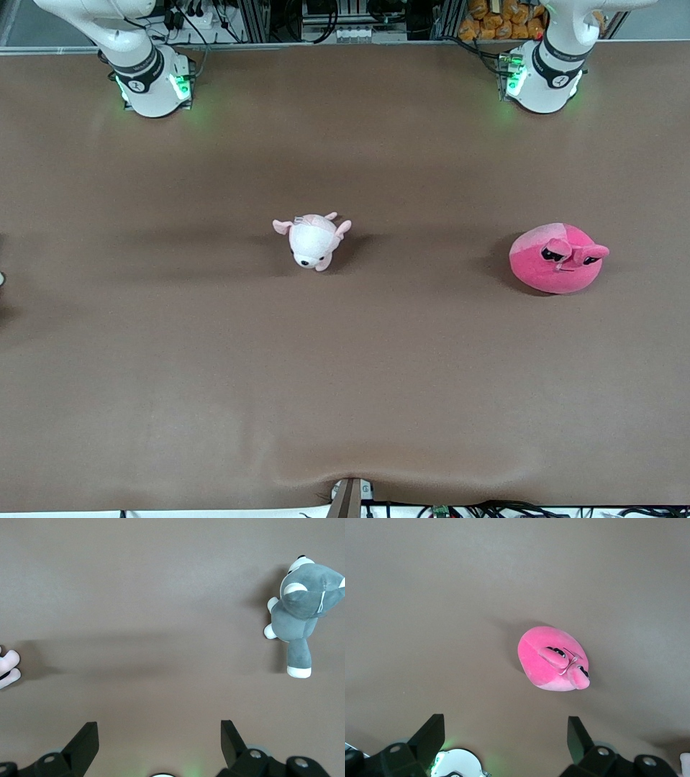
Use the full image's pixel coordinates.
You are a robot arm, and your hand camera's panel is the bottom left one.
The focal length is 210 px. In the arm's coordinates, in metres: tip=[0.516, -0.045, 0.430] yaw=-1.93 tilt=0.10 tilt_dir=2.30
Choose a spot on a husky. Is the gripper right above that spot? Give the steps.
Husky: pixel (302, 607)
Spot straight below the gripper: (175, 638)
Gap right in the picture ≈ 0.269 m
Gap up in the picture ≈ 0.087 m
Picture right, in the arm's axes = (cos(yaw), sin(yaw)) = (cos(-1.93), sin(-1.93)) = (-0.352, -0.936)
Picture up, in the arm's axes = (-sin(yaw), cos(yaw)) = (0.936, -0.352)
Move = gap right · picture right + gap up · picture up = 0.269 · (-0.352, -0.936) + 0.087 · (0.936, -0.352) = (-0.013, -0.282) m
Target = tip + move = (0.516, -0.045) + (-0.013, -0.282) = (0.503, -0.327) m
Distance to move = √((-0.013)² + (-0.282)²) = 0.282 m
Lined up (within 0.02 m)? 0.282 ≥ 0.02, so no
